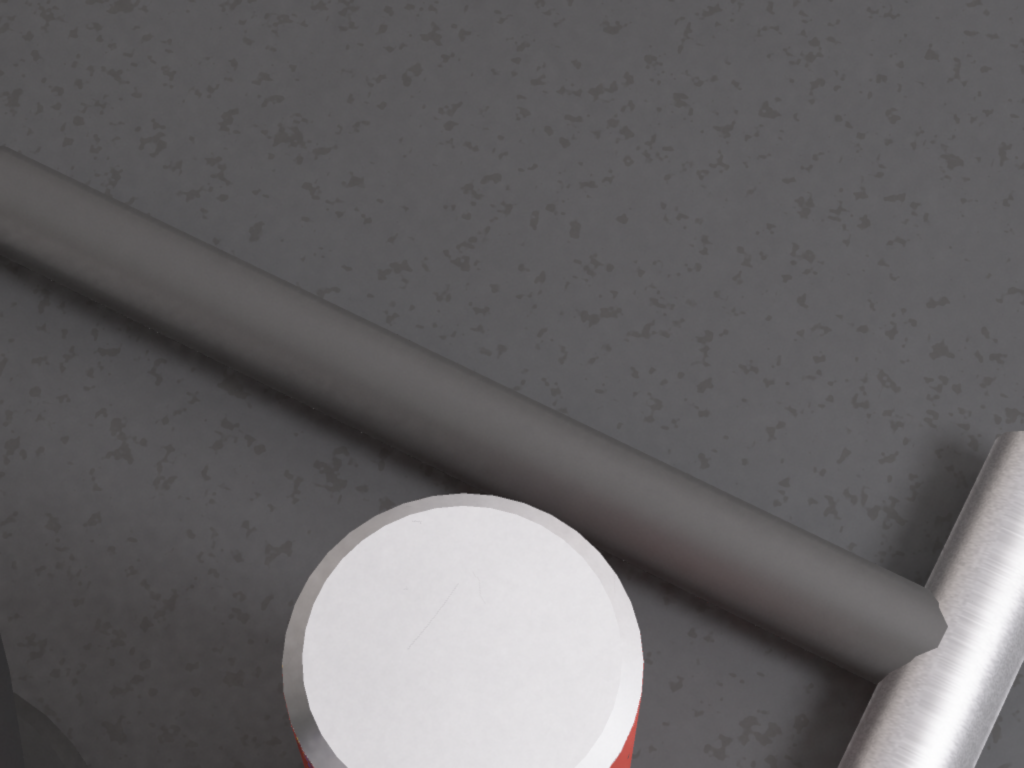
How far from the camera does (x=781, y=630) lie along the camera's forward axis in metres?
0.553

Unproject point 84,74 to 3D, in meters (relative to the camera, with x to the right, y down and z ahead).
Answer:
(-0.111, -0.080, 0.631)

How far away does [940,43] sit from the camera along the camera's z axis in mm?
633

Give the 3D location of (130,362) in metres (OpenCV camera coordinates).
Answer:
(-0.094, -0.005, 0.598)

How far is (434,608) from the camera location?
444mm

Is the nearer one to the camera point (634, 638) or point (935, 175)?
point (634, 638)

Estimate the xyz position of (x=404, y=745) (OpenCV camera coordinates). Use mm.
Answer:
(-19, 65, 434)

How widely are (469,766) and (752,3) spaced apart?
275 millimetres

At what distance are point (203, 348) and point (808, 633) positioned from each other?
15.9 centimetres

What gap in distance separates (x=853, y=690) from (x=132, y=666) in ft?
0.550

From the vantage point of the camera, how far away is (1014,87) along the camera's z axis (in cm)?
62.8

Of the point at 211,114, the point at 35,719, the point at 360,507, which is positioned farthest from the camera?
the point at 211,114

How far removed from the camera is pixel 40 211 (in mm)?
586

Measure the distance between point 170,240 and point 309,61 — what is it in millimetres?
75

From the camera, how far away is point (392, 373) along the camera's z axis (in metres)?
0.568

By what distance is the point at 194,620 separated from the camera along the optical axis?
0.571m

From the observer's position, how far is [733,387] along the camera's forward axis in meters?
0.594

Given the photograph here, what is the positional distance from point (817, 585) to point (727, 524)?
25 mm

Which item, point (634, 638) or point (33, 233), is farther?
point (33, 233)

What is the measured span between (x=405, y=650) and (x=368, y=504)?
14.4 centimetres

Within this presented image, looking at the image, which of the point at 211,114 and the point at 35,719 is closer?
the point at 35,719

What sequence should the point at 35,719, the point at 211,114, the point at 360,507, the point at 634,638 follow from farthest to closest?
the point at 211,114
the point at 360,507
the point at 35,719
the point at 634,638

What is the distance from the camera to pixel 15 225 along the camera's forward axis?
0.587 meters
